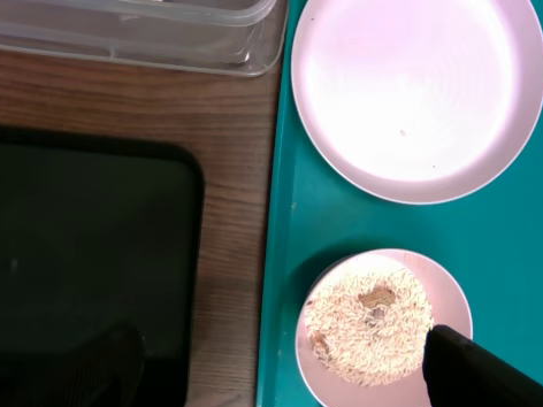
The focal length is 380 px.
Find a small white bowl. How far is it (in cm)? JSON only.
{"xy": [400, 397], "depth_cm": 26.4}
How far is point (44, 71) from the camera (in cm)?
25.6
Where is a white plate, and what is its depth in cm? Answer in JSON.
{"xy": [420, 70], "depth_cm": 27.7}
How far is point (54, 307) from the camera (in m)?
0.265
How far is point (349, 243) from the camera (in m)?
0.284
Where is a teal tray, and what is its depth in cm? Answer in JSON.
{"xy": [510, 236], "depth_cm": 29.6}
